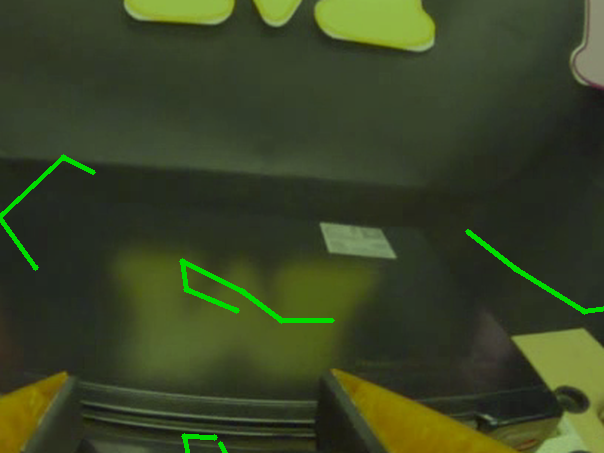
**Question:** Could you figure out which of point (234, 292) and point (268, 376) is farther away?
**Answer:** Point (234, 292), I'd say.

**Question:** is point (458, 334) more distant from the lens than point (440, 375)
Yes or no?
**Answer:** yes

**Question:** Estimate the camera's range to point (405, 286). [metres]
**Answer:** It's about 0.280m away.

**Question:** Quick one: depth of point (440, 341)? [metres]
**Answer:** Maybe 0.230m.

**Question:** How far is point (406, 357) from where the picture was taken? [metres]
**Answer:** It's roughly 0.214m from the lens.

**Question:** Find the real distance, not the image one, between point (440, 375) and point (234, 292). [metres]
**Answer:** Straight line: 0.116m.

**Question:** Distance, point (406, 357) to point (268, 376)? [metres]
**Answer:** 0.068m

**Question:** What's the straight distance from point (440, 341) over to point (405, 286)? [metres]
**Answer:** 0.057m

